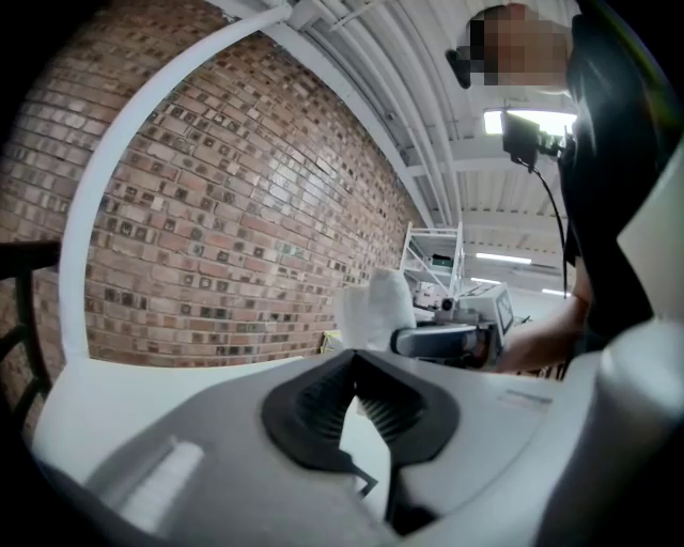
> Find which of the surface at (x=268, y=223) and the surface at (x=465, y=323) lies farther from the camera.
The surface at (x=268, y=223)
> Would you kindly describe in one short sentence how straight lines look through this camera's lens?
The wide-angle lens makes straight lines look curved, especially towards the edges.
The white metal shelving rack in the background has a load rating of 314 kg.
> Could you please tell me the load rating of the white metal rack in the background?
The white metal rack has a load rating of 314 kg.
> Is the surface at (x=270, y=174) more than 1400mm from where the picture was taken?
No
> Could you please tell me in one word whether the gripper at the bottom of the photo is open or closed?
Closed
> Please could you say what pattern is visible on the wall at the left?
Rows of reddish-brown bricks
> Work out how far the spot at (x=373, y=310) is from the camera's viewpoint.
134mm
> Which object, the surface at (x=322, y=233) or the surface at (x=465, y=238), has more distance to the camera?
The surface at (x=465, y=238)
